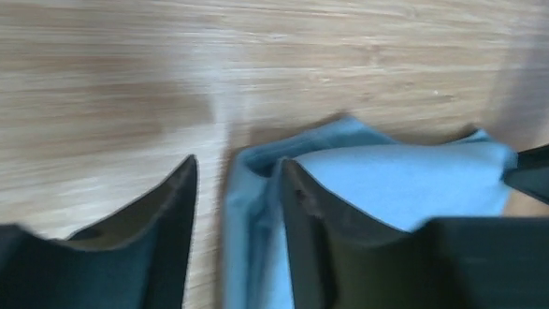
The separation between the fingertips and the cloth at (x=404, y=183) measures 13 centimetres.
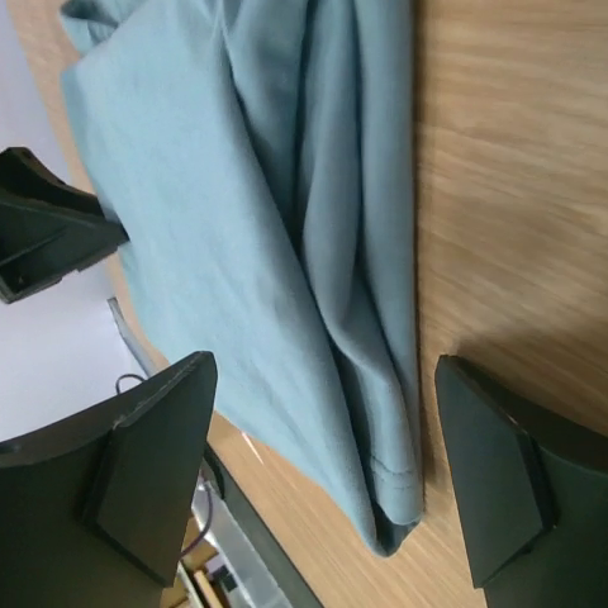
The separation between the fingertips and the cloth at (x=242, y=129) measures 7 centimetres.
